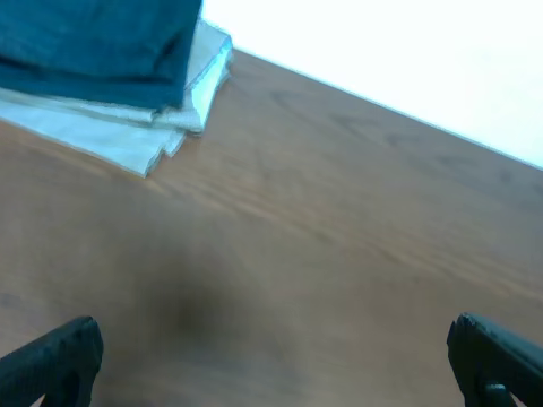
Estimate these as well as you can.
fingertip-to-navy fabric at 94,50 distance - 41.9 cm.
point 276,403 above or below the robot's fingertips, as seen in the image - Below.
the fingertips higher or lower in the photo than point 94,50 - Lower.
